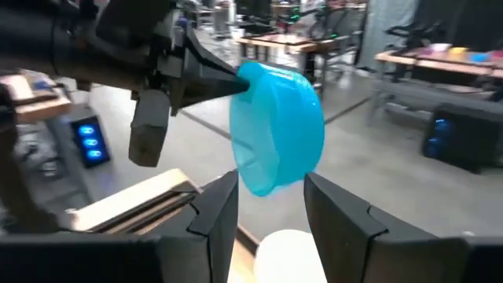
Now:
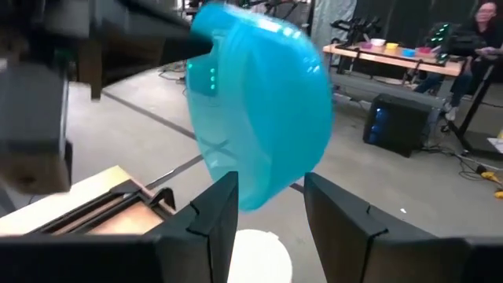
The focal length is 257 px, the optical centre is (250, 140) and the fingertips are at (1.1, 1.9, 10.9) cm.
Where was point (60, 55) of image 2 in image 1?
[164, 87]
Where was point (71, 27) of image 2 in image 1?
[171, 72]
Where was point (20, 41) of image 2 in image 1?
[144, 79]
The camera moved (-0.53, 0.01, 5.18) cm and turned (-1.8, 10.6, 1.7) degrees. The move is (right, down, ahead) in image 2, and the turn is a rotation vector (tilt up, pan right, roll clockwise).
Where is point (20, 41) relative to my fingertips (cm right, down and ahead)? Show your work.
Same point in image 1: (144, 79)
Lens distortion: small
Without the rotation = (144, 79) rotated by (1.8, -10.6, -1.7) degrees = (80, 68)
Parallax in x = 80 − 20 = 60 px
Pixels from centre = 80 − 250 = -170 px
Depth = (focal length × move right − pixels from centre × move ahead) ÷ parallax = (257 × (-0.53) − (-170) × 5.18) ÷ 60 = (-136.21 − (-880.6)) ÷ 60 = 744.39 ÷ 60 = 12.4 cm
Right of the camera ≈ -11.2 cm
Down from the camera ≈ -4.9 cm
From the fingertips = (right, down, depth) − fingertips = (-11.2, -4.9, 12.4) − (1.1, 1.9, 10.9) = (-12.3, -6.8, 1.5) cm
Between the fingers? no
